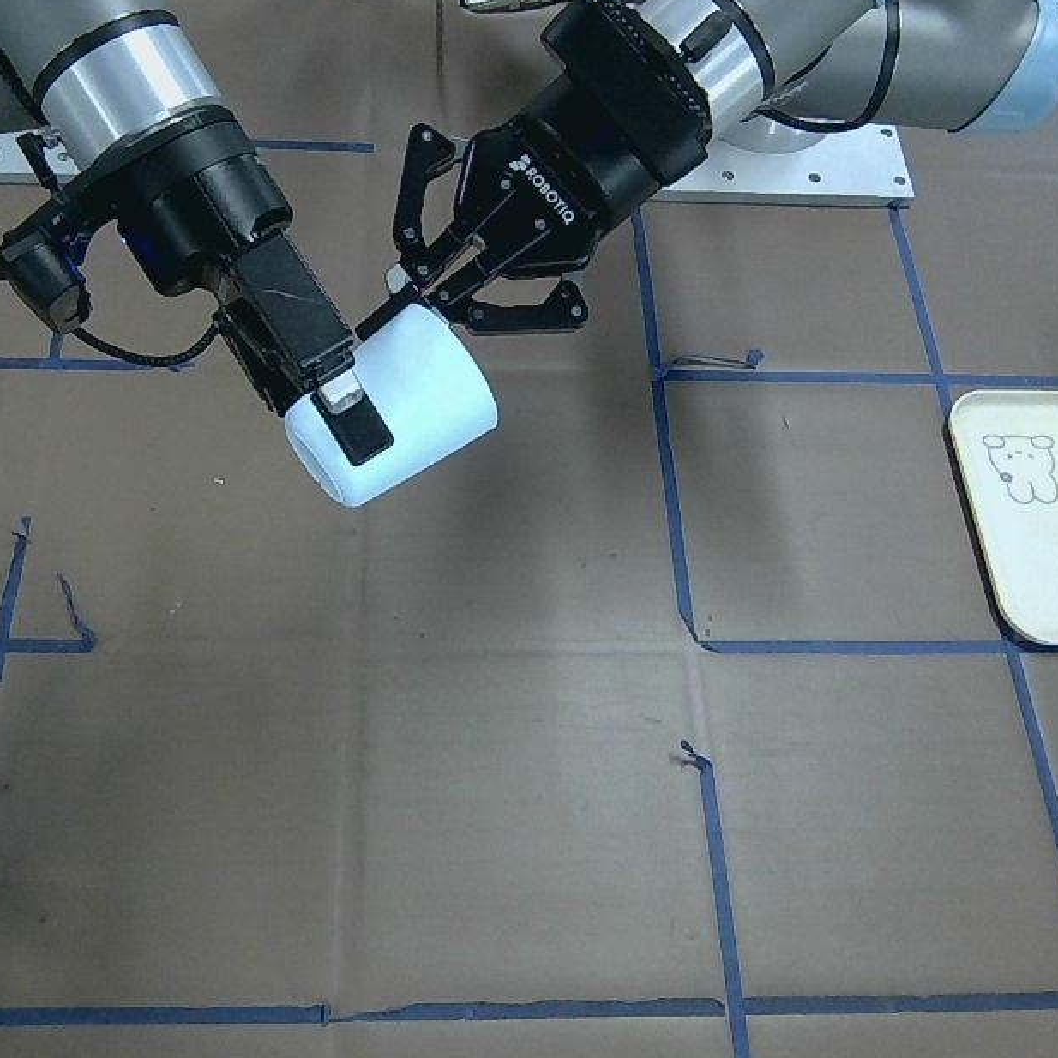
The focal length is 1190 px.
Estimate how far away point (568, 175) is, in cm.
57.8
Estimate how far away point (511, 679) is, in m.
0.84
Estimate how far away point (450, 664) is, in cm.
85.1
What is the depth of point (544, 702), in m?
0.84
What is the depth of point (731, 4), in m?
0.56
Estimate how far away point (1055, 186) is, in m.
1.10
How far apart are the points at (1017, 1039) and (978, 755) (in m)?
0.18
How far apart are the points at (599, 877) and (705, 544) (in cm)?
26.4
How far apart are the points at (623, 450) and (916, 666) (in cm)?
26.8
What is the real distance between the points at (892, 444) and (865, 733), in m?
0.25
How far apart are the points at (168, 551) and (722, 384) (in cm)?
46.2
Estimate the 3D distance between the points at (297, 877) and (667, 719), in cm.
27.3
